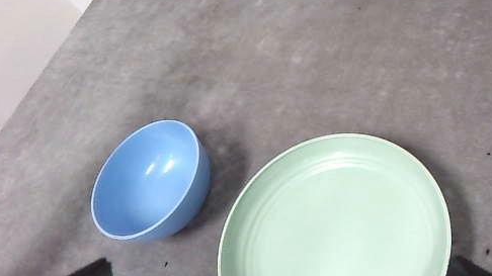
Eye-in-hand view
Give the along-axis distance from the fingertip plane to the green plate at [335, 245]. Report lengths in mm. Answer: 230
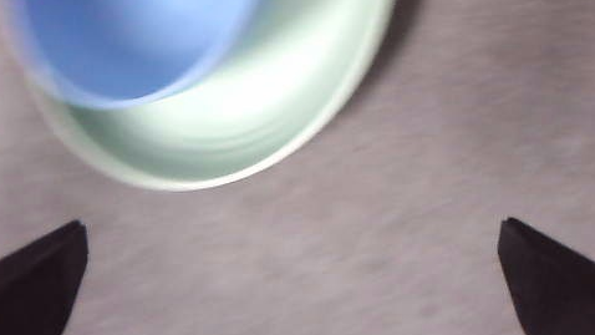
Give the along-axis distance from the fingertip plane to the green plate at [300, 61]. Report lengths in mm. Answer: 149
